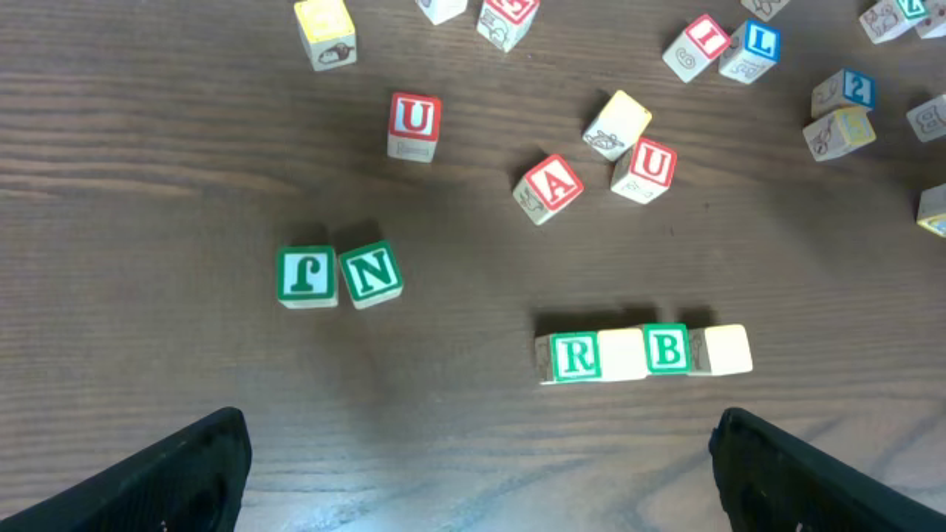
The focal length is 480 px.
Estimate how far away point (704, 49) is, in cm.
35.3
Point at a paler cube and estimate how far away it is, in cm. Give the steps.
Pixel: (754, 52)
Edge pixels: (731, 43), (773, 64)
Apparent size = sqrt((773 - 731)^2 + (64 - 43)^2) = 47 px
Real size ≈ 3.6 cm
Distance from the camera = focal length * real size / apparent size = 480 * 3.6 / 47 = 36.8 cm
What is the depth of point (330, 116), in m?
0.316
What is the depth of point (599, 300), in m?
0.326
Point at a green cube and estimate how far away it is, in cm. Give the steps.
Pixel: (306, 274)
Edge pixels: (307, 247), (307, 308)
Apparent size = 308 - 247 = 61 px
Real size ≈ 3.3 cm
Distance from the camera = focal length * real size / apparent size = 480 * 3.3 / 61 = 26.0 cm
